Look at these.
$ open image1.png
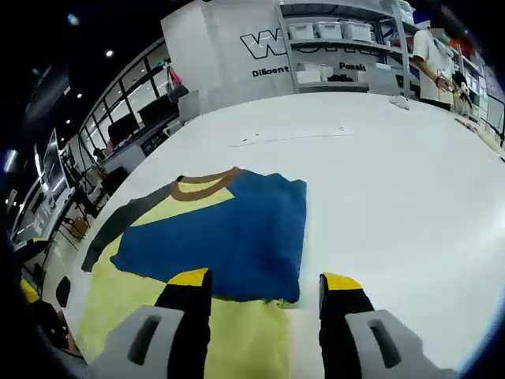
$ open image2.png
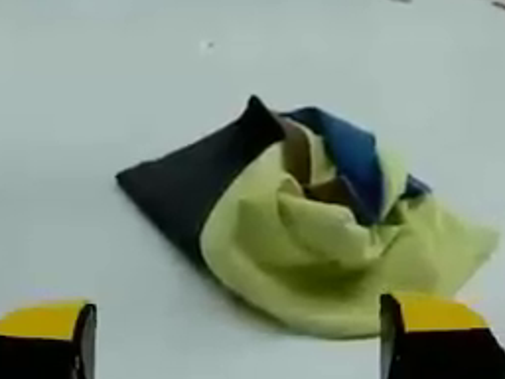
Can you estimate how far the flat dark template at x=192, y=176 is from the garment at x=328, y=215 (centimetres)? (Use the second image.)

13.1

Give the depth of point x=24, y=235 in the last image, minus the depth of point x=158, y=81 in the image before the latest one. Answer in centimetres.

-204.9

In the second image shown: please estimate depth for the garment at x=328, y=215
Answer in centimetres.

23.2

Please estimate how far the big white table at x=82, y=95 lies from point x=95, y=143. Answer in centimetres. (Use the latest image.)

10.3

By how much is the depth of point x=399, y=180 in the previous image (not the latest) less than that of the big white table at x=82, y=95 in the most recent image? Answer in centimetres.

25.7

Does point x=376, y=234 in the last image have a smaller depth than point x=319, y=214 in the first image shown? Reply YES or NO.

NO

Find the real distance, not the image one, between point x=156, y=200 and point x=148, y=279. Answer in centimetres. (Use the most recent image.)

6.5

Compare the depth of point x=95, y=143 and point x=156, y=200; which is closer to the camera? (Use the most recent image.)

point x=156, y=200

